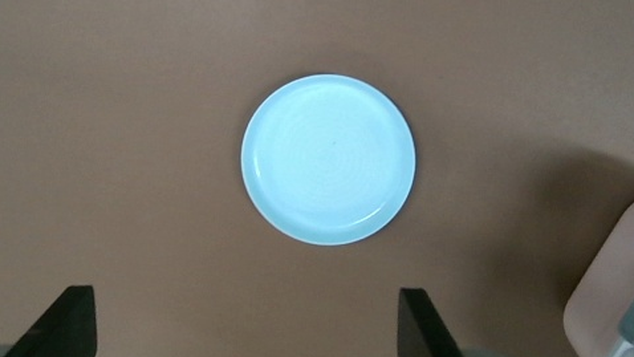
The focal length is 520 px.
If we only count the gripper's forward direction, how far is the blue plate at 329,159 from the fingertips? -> around 40 cm
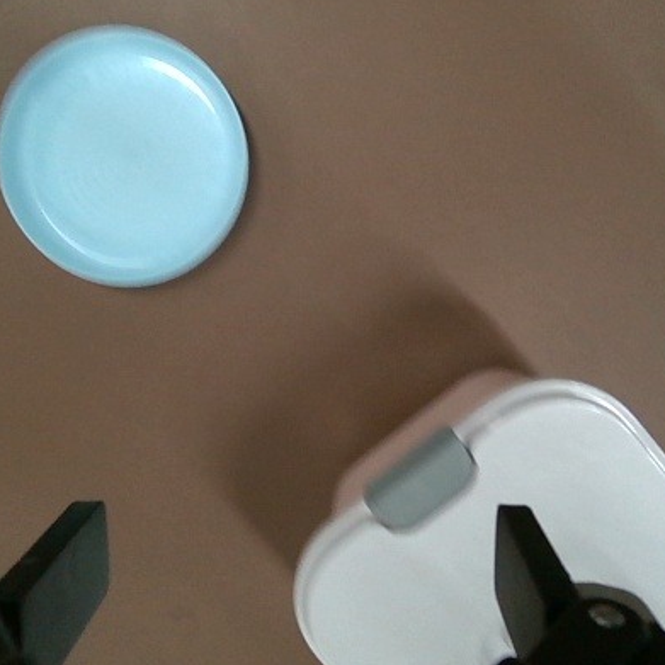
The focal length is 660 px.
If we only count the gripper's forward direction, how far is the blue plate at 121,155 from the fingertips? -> around 35 cm
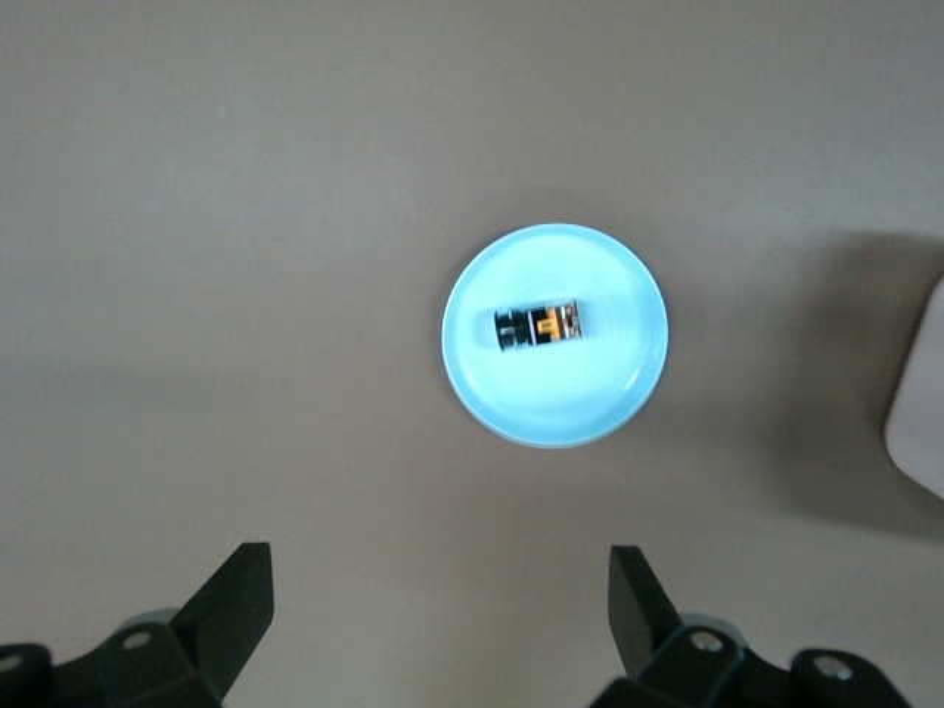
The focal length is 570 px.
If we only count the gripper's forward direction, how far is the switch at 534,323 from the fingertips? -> around 29 cm
